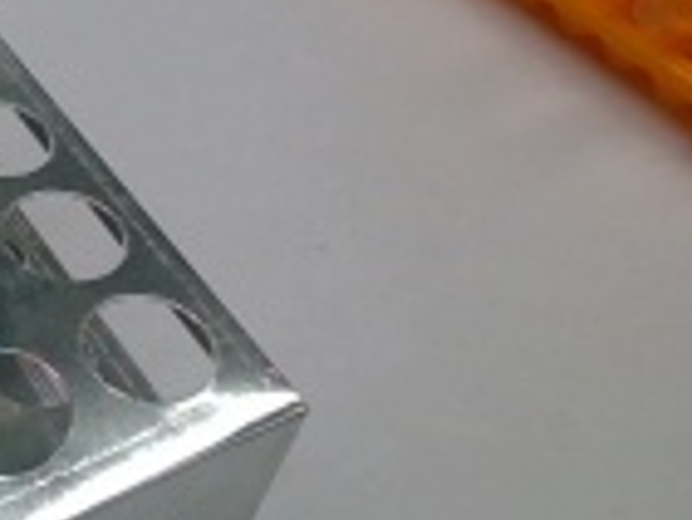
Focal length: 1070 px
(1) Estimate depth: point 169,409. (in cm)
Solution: 14.5
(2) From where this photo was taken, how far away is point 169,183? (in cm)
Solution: 28.3
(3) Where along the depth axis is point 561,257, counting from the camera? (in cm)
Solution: 31.5
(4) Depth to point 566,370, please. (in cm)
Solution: 28.3
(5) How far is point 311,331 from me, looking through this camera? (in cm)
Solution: 26.3
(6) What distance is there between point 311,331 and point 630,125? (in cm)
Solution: 16.8
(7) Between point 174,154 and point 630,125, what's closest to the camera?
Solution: point 174,154
